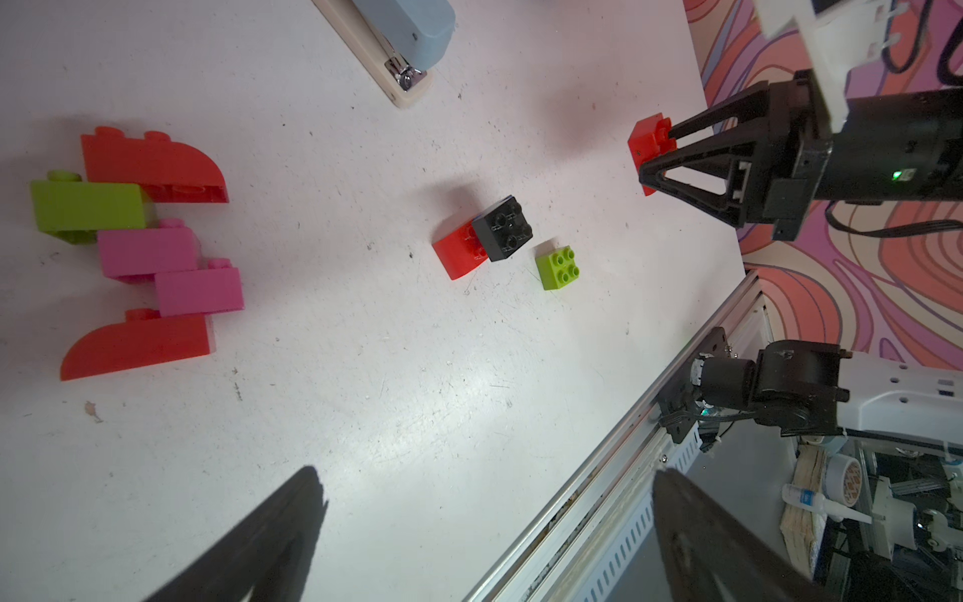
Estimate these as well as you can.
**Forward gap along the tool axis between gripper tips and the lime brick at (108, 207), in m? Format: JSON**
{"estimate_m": 0.083}

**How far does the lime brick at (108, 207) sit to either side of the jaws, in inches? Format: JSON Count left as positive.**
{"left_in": 6.3}

